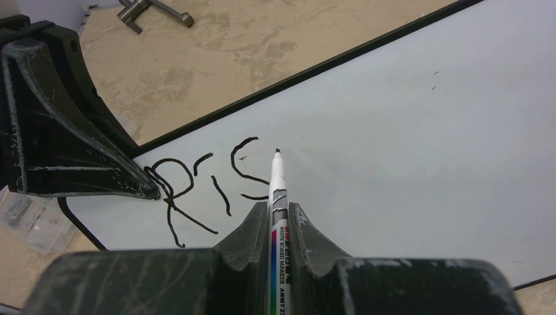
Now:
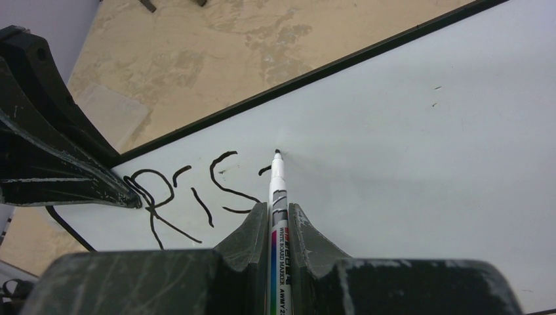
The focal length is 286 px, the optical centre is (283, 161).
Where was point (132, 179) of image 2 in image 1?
[153, 169]
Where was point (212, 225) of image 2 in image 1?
[229, 214]
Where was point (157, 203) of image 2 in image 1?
[175, 193]
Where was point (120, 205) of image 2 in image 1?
[140, 196]
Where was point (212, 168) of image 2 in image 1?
[233, 154]
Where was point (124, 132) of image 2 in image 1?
hidden
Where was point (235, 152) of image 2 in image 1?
[256, 138]
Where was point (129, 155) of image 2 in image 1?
[150, 145]
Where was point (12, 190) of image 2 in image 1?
[35, 180]
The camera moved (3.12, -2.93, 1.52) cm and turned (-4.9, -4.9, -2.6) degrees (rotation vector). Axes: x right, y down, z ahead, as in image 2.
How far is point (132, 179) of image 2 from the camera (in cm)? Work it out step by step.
Same point in image 1: (153, 169)
Lens distortion: small
Without the rotation = (153, 169) rotated by (4.9, 4.9, 2.6) degrees = (182, 139)
Parallax in x = 182 - 132 = 50 px
Pixels from centre = 182 - 283 = -101 px
Depth = (focal length × move right - pixels from centre × move ahead) / parallax = (286 × 3.12 - (-101) × 1.52) / 50 = (892.32 - (-153.52)) / 50 = 1045.84 / 50 = 20.9 cm
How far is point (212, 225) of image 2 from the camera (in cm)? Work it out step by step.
Same point in image 1: (229, 214)
Lens distortion: small
Without the rotation = (229, 214) rotated by (4.9, 4.9, 2.6) degrees = (253, 187)
Parallax in x = 253 - 212 = 41 px
Pixels from centre = 253 - 283 = -30 px
Depth = (focal length × move right - pixels from centre × move ahead) / parallax = (286 × 3.12 - (-30) × 1.52) / 41 = (892.32 - (-45.6)) / 41 = 937.92 / 41 = 22.9 cm
